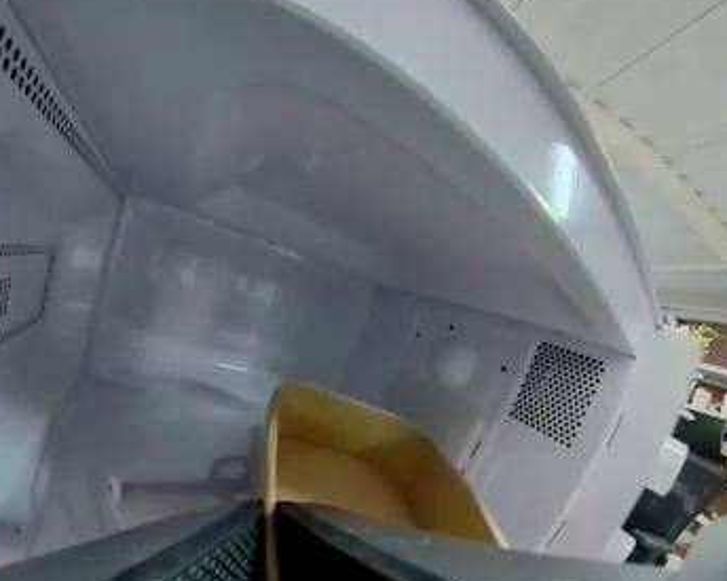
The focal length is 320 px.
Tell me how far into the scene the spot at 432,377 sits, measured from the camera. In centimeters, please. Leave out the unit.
26.7
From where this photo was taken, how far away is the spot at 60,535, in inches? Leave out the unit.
2.8
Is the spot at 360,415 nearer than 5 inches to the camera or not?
No.
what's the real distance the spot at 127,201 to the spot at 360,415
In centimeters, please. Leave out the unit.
25.8
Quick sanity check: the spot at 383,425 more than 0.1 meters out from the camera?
Yes.
